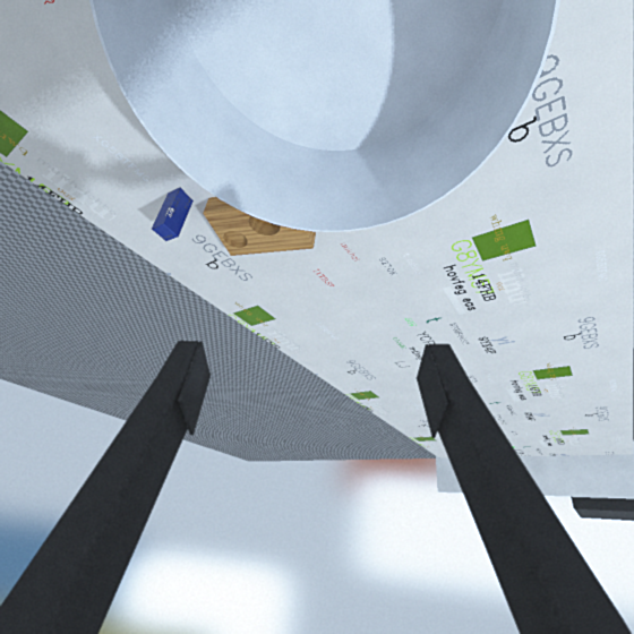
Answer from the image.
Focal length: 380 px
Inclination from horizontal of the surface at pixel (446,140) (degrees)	89
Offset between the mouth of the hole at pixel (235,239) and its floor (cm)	1
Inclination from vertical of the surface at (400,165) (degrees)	1
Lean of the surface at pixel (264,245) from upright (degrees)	90
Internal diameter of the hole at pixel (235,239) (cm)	3
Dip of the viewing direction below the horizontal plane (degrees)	31
